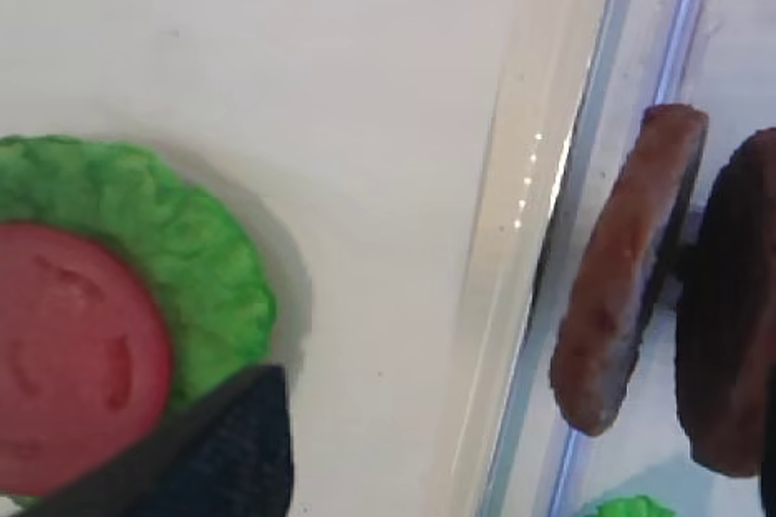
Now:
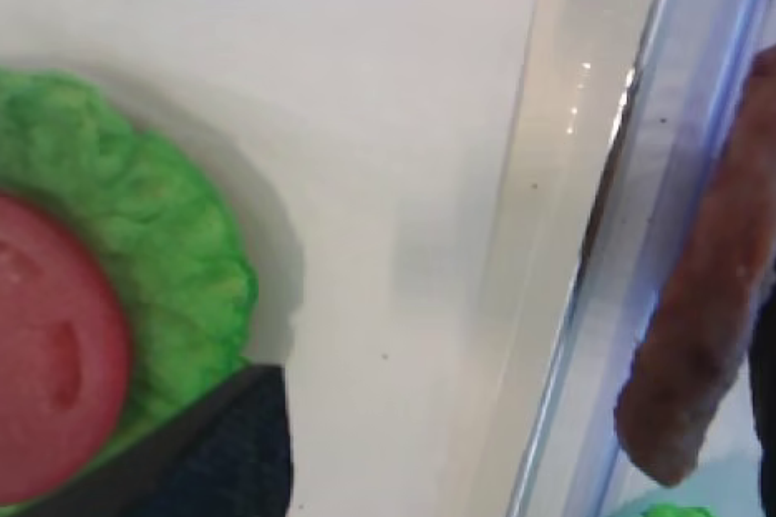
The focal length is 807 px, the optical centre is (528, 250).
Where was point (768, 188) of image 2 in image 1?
[646, 195]
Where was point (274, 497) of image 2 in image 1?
on the gripper
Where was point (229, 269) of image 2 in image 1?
[254, 295]
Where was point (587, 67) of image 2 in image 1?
[539, 133]
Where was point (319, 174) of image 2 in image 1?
[327, 222]
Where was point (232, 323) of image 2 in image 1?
[255, 338]
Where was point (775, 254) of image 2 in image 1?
[651, 240]
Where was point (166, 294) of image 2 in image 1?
[202, 316]
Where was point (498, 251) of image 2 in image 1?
[472, 282]
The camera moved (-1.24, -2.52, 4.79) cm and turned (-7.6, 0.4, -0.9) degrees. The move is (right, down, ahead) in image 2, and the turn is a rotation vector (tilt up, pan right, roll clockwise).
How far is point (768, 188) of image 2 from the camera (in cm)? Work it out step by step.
Same point in image 1: (646, 195)
Lens distortion: small
Without the rotation = (646, 195) rotated by (7.6, -0.4, 0.9) degrees = (644, 88)
Disparity in x = 644 - 768 = -124 px
Pixels from centre = 644 - 528 = 116 px
Depth = (focal length * move right - pixels from centre * move ahead) / disparity = (807 * (-1.24) - 116 * 4.79) / (-124) = (-1000.68 - 555.64) / (-124) = -1556.32 / (-124) = 12.6 cm
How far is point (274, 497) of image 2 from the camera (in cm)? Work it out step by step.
Same point in image 1: it moves with the camera, so can't triangulate
Estimated depth: about 11.5 cm
